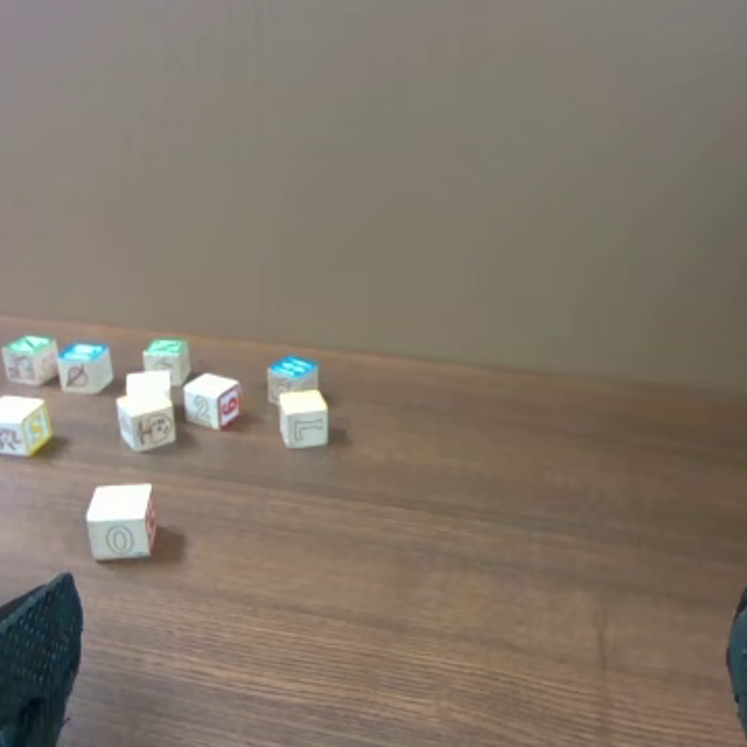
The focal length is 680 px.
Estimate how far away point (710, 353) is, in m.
0.60
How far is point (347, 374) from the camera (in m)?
0.60
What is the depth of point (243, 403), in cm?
54.2
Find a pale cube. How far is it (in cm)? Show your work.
Pixel: (119, 517)
Edge pixels: (121, 486), (121, 557)
Size in the image = 557 - 486 = 71 px
Physical size ~ 3.8 cm
Depth = focal length * physical size / size in the image = 680 * 3.8 / 71 = 36.4 cm
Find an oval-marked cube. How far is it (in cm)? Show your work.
Pixel: (13, 424)
Edge pixels: (14, 397), (14, 453)
Size in the image = 453 - 397 = 56 px
Physical size ~ 3.8 cm
Depth = focal length * physical size / size in the image = 680 * 3.8 / 56 = 46.1 cm
